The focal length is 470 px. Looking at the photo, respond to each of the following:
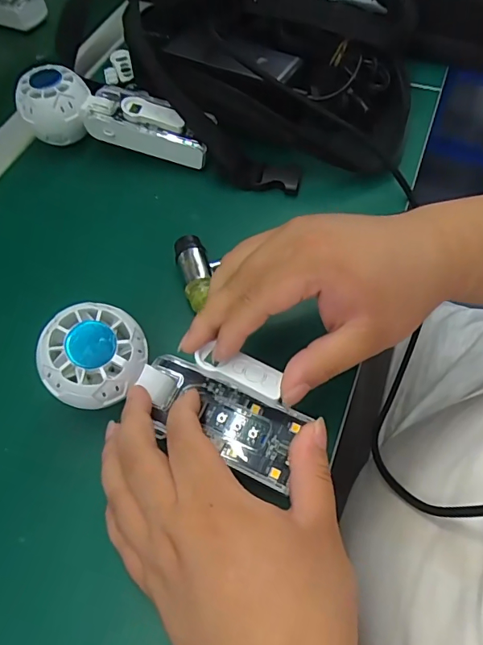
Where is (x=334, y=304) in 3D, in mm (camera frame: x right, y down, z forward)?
(48, -9, 242)

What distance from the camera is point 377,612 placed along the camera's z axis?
27.3cm

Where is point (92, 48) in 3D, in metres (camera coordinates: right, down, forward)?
(-0.169, -0.311, 0.532)

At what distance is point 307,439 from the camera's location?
0.825 feet

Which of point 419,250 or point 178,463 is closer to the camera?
point 178,463

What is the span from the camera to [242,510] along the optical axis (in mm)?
212

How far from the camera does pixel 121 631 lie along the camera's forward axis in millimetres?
270

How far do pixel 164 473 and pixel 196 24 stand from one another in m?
0.391

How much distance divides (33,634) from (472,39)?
0.591 meters

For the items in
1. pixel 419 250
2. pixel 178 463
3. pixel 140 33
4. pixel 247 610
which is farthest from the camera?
pixel 140 33

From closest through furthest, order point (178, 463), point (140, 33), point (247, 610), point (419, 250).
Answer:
point (247, 610)
point (178, 463)
point (419, 250)
point (140, 33)

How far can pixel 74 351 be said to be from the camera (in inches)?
10.48

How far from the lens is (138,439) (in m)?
0.243

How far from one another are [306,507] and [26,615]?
0.178 meters

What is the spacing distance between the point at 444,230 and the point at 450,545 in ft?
0.566

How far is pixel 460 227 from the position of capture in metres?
0.262

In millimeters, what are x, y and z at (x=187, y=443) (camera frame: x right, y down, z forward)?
(-27, 60, 233)

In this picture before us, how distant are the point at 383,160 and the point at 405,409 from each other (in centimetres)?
25.0

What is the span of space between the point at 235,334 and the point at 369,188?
0.735 ft

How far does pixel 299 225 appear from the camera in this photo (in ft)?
0.833

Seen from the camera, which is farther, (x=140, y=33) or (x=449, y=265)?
(x=140, y=33)

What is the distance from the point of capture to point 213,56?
1.302 ft

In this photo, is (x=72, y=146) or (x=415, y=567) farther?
(x=72, y=146)
